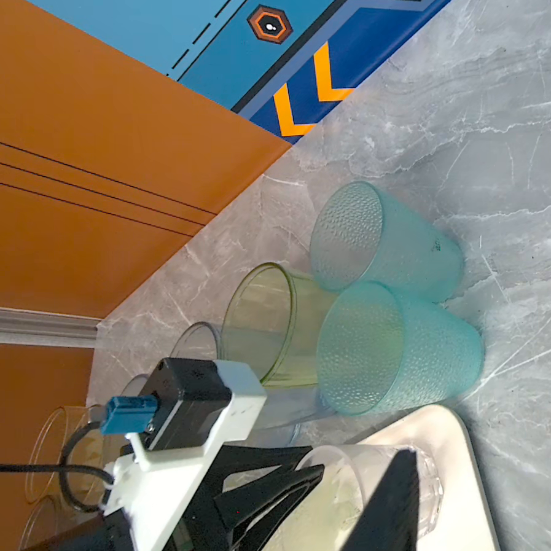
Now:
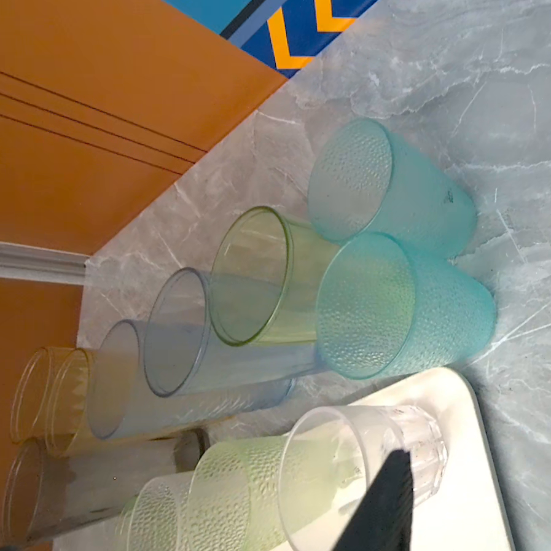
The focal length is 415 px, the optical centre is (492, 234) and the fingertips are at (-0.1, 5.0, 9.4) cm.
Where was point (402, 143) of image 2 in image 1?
[392, 200]
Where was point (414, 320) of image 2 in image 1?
[403, 357]
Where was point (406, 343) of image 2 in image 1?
[396, 379]
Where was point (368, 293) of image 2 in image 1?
[364, 337]
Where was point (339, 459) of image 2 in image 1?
[340, 500]
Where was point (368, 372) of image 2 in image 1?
[364, 408]
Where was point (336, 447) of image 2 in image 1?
[337, 488]
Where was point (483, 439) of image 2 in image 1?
[475, 472]
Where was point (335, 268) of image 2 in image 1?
[334, 315]
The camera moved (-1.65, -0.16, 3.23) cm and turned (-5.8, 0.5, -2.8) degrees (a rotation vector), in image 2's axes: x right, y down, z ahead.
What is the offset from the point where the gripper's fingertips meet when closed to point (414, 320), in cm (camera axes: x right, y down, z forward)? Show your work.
Match in image 1: (403, 357)
Lens distortion: small
With the camera's turn undone = (403, 357) rotated by (5.8, -0.5, 2.8) degrees = (397, 308)
Shift in x = 397 - 414 = -17 px
Pixels from centre = 397 - 492 = -95 px
Depth = (focal length × move right - pixels from centre × move ahead) / shift = (415 × (-1.65) - (-95) × 3.23) / (-17) = (-684.75 - (-306.85)) / (-17) = -377.9 / (-17) = 22.2 cm
Right of the camera ≈ -4.1 cm
Down from the camera ≈ 4.3 cm
From the fingertips = (right, down, depth) - fingertips = (-4.1, 4.3, 22.2) - (-0.1, 5.0, 9.4) = (-4.0, -0.7, 12.8) cm
Between the fingers? no
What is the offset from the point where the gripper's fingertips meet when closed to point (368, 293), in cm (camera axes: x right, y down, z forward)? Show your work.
Match in image 1: (364, 337)
Lens distortion: small
With the camera's turn undone = (364, 337) rotated by (5.8, -0.5, 2.8) degrees = (359, 287)
Shift in x = 359 - 368 = -9 px, too small to triangulate
Estimated depth ≈ 23.9 cm
Right of the camera ≈ -7.1 cm
Down from the camera ≈ 3.2 cm
From the fingertips = (right, down, depth) - fingertips = (-7.1, 3.2, 23.9) - (-0.1, 5.0, 9.4) = (-7.0, -1.8, 14.5) cm
Between the fingers? no
